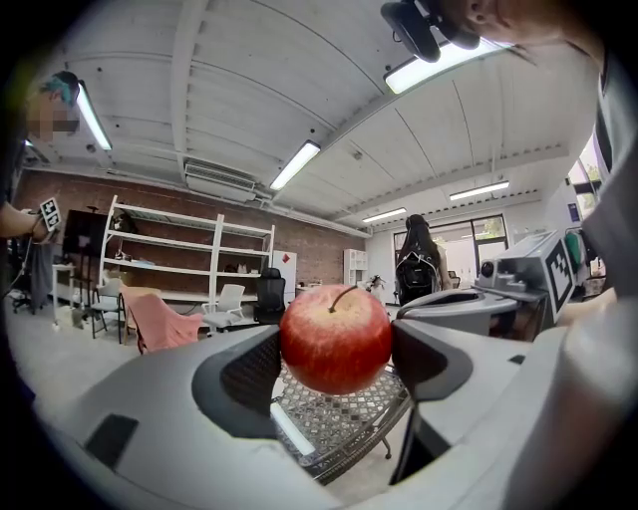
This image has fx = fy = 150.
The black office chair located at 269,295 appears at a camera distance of 6.8 feet.
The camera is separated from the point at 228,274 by 6.6 feet.
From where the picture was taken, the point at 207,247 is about 6.1 feet away.
